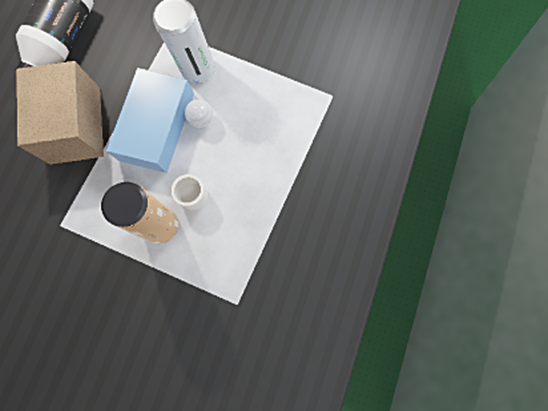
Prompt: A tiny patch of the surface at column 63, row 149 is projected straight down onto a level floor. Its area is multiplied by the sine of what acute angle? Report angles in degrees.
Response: 0 degrees

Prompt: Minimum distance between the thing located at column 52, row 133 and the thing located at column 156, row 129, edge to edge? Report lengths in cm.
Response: 2 cm

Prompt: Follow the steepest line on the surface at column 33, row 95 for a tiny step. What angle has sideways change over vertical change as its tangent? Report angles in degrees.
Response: 90 degrees

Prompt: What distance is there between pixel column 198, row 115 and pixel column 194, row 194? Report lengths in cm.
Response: 11 cm

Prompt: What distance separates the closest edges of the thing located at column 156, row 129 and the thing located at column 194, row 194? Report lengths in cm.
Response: 3 cm

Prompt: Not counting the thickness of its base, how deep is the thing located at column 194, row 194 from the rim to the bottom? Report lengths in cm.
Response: 3 cm

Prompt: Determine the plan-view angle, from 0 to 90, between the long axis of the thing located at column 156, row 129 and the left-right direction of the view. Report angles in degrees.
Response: 75 degrees

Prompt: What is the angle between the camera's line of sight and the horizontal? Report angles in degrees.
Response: 76 degrees

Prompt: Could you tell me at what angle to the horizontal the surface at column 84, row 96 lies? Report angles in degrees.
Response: 90 degrees

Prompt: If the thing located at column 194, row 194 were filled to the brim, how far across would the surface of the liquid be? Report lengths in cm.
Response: 4 cm

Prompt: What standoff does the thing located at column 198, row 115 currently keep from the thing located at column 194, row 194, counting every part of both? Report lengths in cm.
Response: 8 cm

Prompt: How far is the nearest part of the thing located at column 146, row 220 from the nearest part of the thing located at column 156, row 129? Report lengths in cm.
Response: 5 cm

